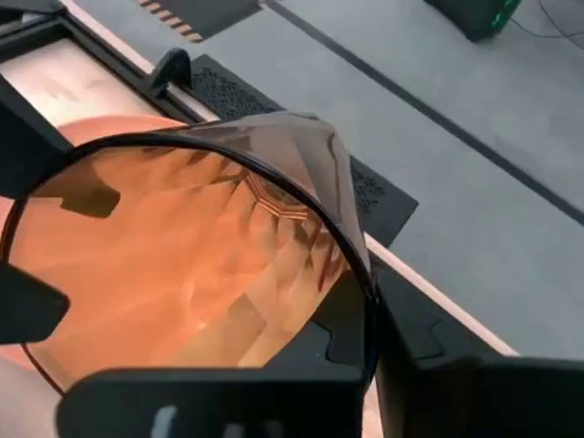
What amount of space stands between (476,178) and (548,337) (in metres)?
0.709

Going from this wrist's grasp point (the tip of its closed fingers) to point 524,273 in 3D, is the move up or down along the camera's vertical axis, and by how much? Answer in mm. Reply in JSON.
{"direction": "down", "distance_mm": 191}

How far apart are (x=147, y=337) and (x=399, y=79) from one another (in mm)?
2051

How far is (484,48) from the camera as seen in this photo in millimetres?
2241

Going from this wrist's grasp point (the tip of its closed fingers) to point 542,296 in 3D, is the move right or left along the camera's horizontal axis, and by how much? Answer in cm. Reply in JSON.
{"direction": "right", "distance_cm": 92.6}

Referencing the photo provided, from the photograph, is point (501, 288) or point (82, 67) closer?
point (82, 67)

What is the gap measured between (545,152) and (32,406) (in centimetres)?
215.9

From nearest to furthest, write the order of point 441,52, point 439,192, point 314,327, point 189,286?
point 314,327 < point 189,286 < point 439,192 < point 441,52

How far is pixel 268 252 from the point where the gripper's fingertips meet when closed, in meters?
0.048

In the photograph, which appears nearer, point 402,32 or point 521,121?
point 521,121

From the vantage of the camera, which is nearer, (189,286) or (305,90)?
(189,286)

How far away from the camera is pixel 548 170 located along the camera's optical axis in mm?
1779

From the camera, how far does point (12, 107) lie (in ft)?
0.401

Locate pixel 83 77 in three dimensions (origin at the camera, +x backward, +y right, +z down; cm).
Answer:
(-48.3, -24.7, -16.9)

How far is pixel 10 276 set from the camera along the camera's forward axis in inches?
3.44

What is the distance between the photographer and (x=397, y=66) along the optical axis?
2005 millimetres

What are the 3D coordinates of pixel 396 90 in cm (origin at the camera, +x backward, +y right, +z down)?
(-190.8, 51.3, -63.0)

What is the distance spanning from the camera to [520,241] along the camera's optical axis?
5.061 ft

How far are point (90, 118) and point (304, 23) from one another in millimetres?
1908

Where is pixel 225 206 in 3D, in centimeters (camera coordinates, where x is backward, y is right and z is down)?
(-14.3, -2.3, -0.5)

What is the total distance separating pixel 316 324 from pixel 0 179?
0.386 feet

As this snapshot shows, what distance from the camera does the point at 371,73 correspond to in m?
1.952

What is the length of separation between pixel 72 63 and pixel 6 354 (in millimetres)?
344

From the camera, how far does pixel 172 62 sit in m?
0.477

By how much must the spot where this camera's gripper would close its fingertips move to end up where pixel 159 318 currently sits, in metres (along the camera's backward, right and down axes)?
(-0.027, -0.062, 0.014)

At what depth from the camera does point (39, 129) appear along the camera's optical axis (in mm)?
127

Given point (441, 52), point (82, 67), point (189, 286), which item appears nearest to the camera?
point (189, 286)
